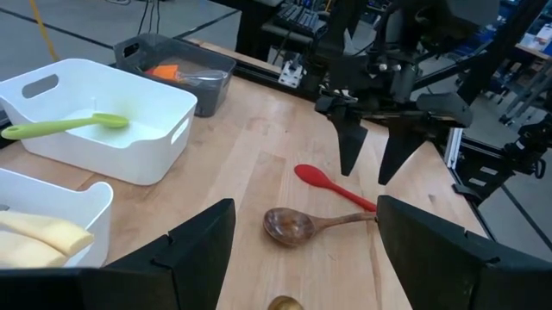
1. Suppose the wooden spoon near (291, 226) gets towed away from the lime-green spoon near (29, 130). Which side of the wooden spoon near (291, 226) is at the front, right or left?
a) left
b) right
b
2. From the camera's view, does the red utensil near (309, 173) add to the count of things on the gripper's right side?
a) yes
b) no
a
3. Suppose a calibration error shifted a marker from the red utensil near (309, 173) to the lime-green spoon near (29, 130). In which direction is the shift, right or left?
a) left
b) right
a
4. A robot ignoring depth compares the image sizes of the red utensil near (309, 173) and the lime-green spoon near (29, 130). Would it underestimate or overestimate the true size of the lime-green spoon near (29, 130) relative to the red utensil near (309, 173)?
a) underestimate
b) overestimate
b
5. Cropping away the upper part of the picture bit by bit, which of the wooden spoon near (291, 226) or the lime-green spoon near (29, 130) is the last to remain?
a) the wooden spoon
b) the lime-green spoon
a
